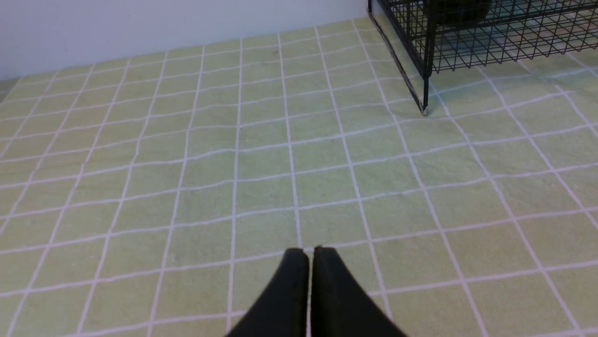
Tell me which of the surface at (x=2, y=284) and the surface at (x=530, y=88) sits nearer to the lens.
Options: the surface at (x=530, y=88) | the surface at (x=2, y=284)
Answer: the surface at (x=2, y=284)
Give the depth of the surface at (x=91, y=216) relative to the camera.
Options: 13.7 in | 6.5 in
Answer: 13.7 in
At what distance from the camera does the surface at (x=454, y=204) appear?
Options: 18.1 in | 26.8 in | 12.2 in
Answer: 12.2 in
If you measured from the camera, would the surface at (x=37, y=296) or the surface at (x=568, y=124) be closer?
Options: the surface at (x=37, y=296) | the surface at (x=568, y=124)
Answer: the surface at (x=37, y=296)
